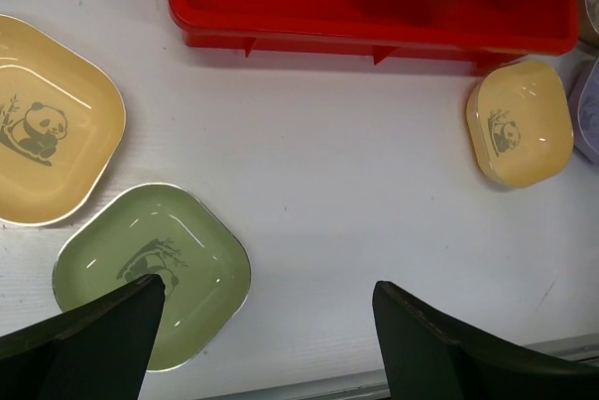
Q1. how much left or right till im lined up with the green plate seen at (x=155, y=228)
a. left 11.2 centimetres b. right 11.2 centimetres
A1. a. left 11.2 centimetres

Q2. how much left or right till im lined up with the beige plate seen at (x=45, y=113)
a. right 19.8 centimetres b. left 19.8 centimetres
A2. b. left 19.8 centimetres

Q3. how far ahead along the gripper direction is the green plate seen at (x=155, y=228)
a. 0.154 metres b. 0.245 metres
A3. a. 0.154 metres

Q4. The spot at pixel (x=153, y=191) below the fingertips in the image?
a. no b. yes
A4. a. no

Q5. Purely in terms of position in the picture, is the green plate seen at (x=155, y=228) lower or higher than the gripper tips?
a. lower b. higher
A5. b. higher

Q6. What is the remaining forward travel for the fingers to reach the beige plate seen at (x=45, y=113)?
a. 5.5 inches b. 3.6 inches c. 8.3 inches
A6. c. 8.3 inches

